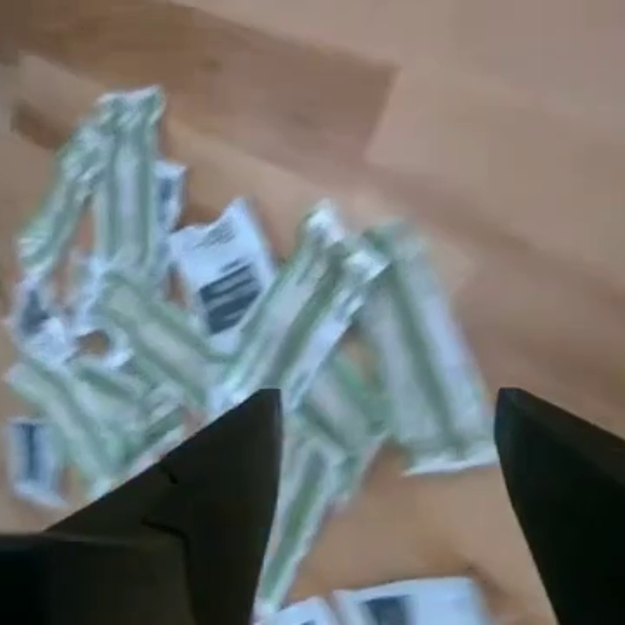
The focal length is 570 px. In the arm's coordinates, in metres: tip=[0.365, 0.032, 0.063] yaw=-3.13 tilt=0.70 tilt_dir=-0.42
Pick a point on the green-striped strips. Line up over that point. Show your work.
Green-striped strips: pixel (308, 330)
Spot straight below the gripper: (526, 360)
Gap right in the picture ≈ -0.076 m
Gap up in the picture ≈ 0.005 m
Picture right, in the arm's axes = (cos(yaw), sin(yaw)) = (cos(-3.13), sin(-3.13)) = (-1.000, -0.012)
Picture up, in the arm's axes = (-sin(yaw), cos(yaw)) = (0.012, -1.000)
Move = gap right × picture right + gap up × picture up = -0.076 × (-1.000, -0.012) + 0.005 × (0.012, -1.000) = (0.076, -0.004) m
New position = tip + move = (0.365, 0.032) + (0.076, -0.004) = (0.441, 0.028) m
Length of the move = √(0.076² + (-0.004)²) = 0.076 m
Lined up before moving (within 0.02 m)? 0.076 ≥ 0.02, so no
